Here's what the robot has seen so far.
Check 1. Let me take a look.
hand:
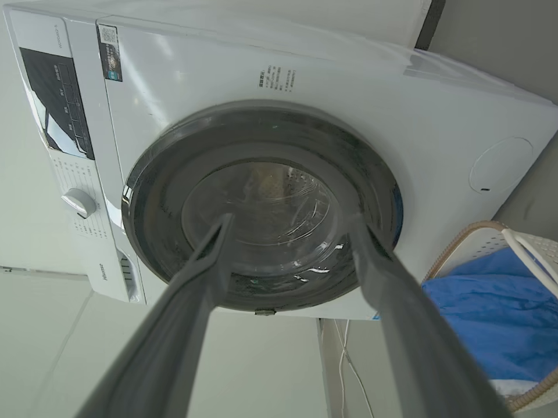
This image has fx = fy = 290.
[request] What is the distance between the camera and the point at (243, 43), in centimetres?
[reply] 36.0 cm
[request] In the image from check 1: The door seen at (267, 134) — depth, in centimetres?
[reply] 39.3 cm
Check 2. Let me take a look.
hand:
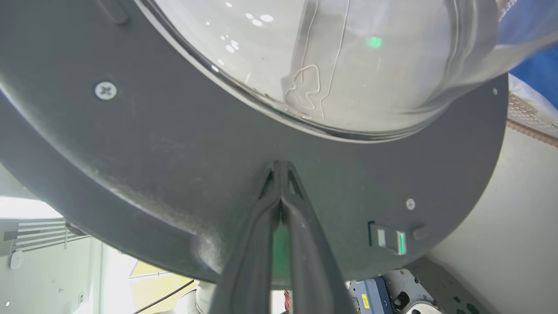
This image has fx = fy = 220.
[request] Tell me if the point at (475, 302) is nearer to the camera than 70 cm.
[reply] yes
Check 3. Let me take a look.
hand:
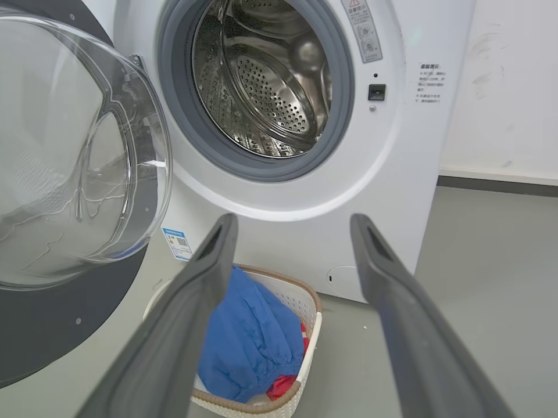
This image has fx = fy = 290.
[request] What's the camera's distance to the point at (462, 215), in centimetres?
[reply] 88.9 cm
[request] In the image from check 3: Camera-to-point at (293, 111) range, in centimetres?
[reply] 84.1 cm
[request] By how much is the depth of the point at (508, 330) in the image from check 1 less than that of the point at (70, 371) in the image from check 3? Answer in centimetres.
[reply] 20.6 cm
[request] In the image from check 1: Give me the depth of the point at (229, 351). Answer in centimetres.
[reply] 134.4 cm
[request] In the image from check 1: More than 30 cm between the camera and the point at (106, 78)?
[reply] yes
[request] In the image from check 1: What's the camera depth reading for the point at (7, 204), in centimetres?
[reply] 125.9 cm
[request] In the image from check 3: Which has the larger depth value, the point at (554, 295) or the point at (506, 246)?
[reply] the point at (506, 246)
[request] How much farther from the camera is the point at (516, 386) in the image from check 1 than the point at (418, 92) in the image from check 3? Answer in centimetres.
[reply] 7.0 cm
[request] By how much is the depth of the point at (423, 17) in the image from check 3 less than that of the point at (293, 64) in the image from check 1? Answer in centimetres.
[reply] 6.4 cm
